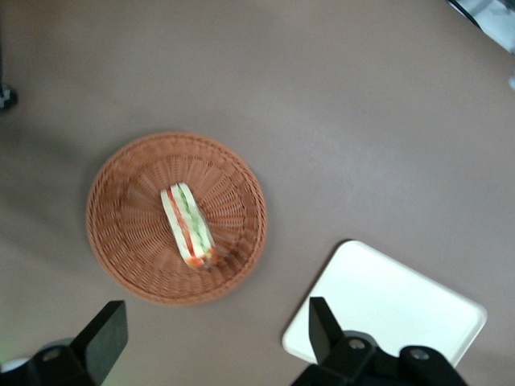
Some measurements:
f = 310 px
Prompt: How wide must the gripper open to fit around the round reddish-brown basket, in centimeters?
Response: Roughly 29.2 centimeters.

